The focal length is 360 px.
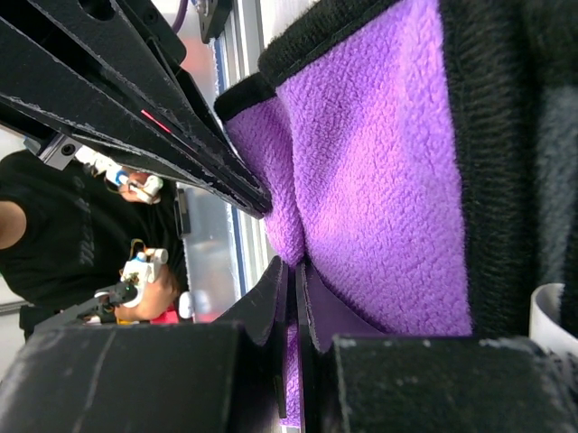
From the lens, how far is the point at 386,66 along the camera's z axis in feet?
0.253

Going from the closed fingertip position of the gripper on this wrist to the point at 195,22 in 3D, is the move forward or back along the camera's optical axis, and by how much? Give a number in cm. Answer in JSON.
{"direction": "forward", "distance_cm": 17.9}

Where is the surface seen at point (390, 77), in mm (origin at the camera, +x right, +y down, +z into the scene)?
(21, -32, 78)

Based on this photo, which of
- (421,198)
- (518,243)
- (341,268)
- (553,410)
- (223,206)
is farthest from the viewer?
(223,206)

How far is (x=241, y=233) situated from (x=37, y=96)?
0.183m

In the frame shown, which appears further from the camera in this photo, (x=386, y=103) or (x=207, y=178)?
(x=207, y=178)

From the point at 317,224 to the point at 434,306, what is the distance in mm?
51

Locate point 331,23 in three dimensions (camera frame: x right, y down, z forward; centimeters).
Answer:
(0.8, -4.4, 7.8)

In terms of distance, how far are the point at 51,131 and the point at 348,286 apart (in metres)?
0.138

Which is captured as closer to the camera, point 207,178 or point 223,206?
point 207,178

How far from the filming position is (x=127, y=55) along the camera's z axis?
0.103m

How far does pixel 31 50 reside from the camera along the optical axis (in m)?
0.094

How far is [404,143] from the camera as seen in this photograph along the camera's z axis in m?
0.079

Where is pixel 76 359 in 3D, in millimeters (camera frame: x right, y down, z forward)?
(-20, 12, 32)

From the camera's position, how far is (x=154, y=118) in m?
0.111

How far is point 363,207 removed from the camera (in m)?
0.098

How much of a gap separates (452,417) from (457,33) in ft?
0.175

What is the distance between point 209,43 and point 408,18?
25.6 cm

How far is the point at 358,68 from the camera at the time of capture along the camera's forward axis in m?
0.082

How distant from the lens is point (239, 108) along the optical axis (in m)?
0.125

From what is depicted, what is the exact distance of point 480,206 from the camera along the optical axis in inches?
2.27

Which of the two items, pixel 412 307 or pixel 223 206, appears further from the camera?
pixel 223 206

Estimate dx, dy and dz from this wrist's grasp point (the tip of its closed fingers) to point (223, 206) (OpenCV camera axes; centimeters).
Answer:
(-6.1, -3.2, 15.8)

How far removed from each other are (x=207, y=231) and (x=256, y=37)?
261mm

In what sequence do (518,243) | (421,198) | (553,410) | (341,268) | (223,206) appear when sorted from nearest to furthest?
1. (553,410)
2. (518,243)
3. (421,198)
4. (341,268)
5. (223,206)

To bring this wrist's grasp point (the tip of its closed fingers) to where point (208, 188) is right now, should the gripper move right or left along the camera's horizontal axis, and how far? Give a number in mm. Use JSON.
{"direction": "left", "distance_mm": 30}

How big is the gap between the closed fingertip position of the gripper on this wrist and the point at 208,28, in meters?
0.202
